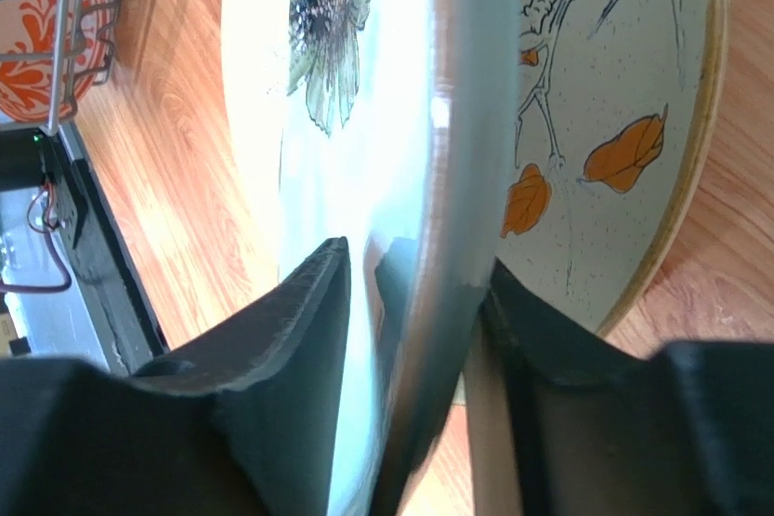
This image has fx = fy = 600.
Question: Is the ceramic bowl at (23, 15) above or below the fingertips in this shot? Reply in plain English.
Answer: The ceramic bowl at (23, 15) appears above the fingertips in the shot.

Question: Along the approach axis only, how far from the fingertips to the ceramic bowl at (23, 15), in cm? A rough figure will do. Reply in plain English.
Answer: In the pointing direction, the distance still to close between the jaws and the ceramic bowl at (23, 15) is 20 cm.

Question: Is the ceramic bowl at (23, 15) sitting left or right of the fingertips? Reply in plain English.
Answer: Relative to the end effector, the ceramic bowl at (23, 15) falls on the left.

